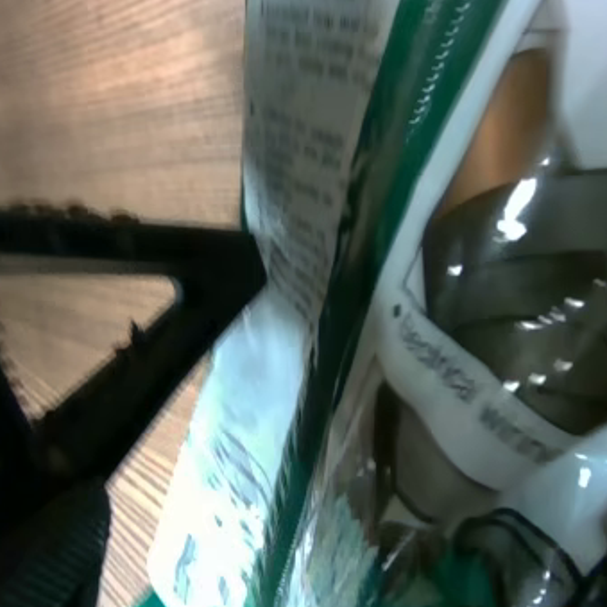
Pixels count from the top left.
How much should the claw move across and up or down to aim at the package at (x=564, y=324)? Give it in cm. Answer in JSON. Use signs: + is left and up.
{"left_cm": -3.6, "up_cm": 3.4}

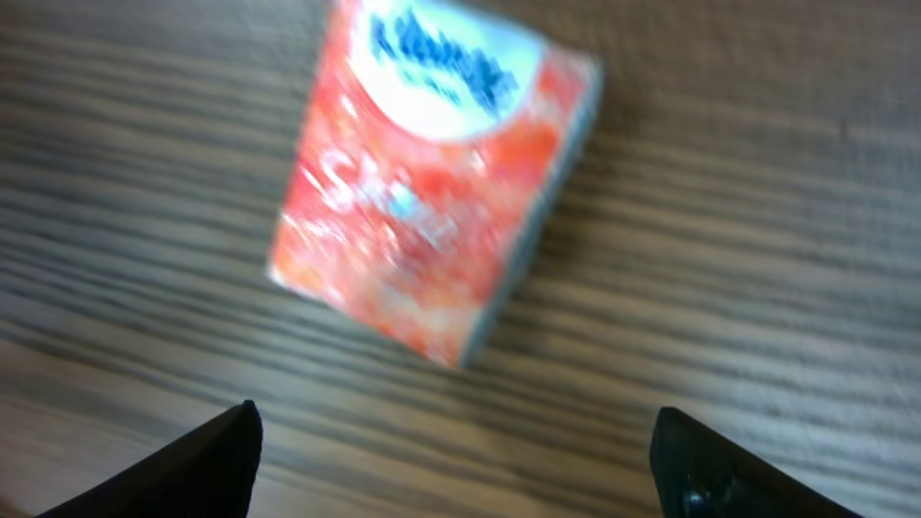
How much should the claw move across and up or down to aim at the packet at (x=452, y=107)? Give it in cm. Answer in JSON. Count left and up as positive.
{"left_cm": 0.1, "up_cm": 6.0}

